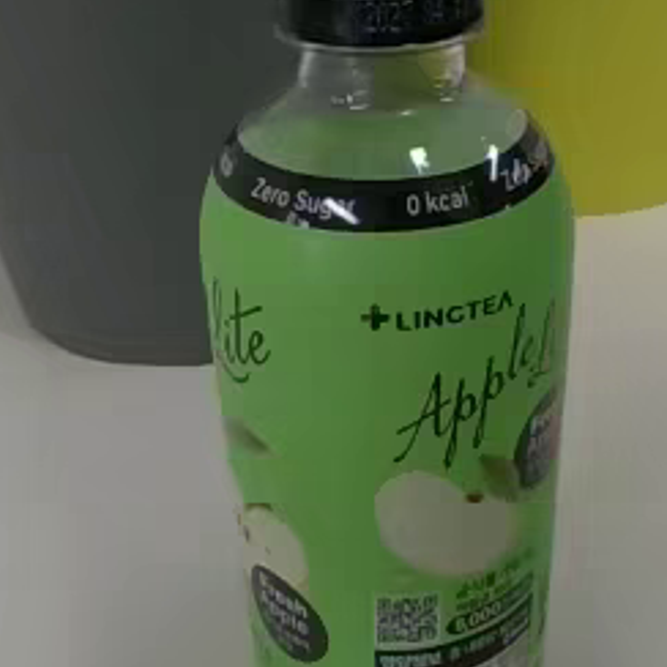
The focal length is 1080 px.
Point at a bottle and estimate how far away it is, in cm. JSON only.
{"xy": [389, 282], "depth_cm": 15.6}
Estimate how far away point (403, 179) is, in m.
0.155
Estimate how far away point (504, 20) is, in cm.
45.0
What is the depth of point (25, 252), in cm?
40.8
